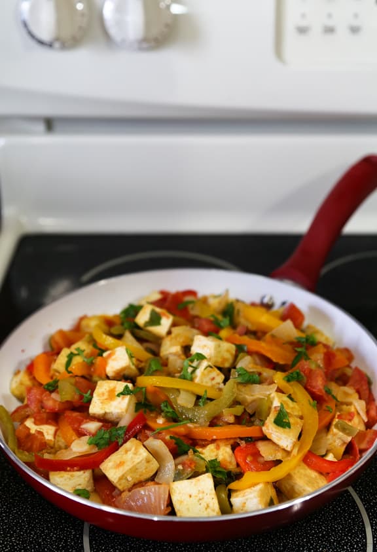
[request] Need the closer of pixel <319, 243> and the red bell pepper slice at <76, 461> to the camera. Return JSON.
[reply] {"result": "red bell pepper slice at <76, 461>"}
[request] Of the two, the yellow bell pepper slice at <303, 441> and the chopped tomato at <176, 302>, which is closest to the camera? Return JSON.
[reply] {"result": "yellow bell pepper slice"}
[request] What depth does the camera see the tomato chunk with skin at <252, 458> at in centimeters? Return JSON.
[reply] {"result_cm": 56.2}
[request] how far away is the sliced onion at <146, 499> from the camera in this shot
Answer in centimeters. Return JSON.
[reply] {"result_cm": 53.2}
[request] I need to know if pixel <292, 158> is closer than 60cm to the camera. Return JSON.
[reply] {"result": false}
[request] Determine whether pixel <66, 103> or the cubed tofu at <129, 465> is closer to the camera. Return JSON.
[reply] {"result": "cubed tofu at <129, 465>"}
